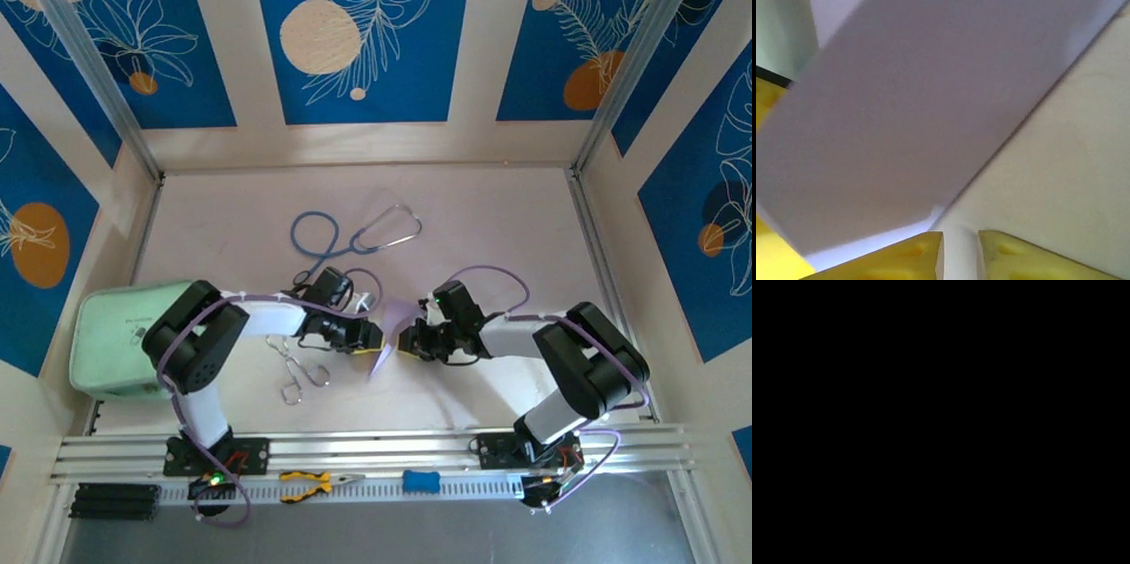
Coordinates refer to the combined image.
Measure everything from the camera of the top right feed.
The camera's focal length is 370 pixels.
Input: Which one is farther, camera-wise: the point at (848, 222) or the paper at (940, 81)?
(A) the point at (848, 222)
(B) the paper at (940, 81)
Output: A
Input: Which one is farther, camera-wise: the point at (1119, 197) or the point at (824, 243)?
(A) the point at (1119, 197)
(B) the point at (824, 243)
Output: B
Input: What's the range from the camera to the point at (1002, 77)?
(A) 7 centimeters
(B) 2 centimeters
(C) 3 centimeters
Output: A
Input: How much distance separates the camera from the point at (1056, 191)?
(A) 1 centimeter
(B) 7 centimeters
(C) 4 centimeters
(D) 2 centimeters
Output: B
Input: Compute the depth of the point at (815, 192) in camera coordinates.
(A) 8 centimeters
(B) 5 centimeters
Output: A
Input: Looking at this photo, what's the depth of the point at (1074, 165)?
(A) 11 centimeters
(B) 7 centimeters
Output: B
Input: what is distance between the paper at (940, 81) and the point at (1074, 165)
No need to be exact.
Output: 3 centimeters
